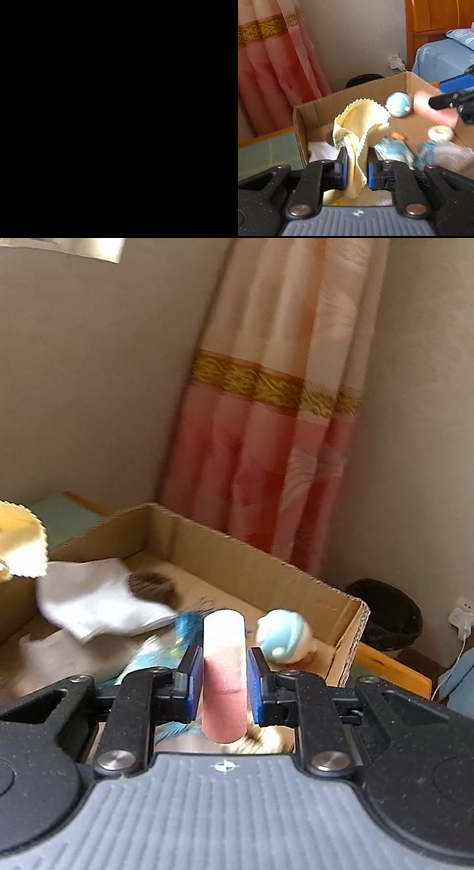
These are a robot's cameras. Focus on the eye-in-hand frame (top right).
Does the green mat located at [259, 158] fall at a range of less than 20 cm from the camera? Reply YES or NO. NO
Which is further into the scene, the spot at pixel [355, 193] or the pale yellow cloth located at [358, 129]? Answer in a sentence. When the spot at pixel [355, 193] and the pale yellow cloth located at [358, 129] are compared by camera distance, the farther is the pale yellow cloth located at [358, 129].
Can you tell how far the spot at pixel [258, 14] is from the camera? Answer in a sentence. From the lens, the spot at pixel [258, 14] is about 52.5 cm away.
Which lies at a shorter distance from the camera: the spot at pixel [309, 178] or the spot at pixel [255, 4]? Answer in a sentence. Comparing the spot at pixel [309, 178] and the spot at pixel [255, 4], the smaller distance from the camera belongs to the spot at pixel [309, 178].
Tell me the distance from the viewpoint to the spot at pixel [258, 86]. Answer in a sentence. The range from the camera to the spot at pixel [258, 86] is 63.8 cm.
